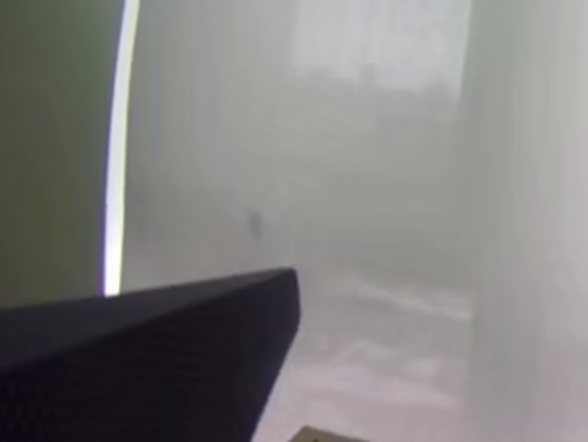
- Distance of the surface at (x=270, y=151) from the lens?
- about 82.9 cm
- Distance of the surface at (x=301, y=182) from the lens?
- about 81.6 cm
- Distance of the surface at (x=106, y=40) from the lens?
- about 93.1 cm
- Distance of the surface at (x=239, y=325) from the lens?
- about 9.6 cm
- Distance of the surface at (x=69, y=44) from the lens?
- about 96.8 cm
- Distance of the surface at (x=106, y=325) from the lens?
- about 7.2 cm
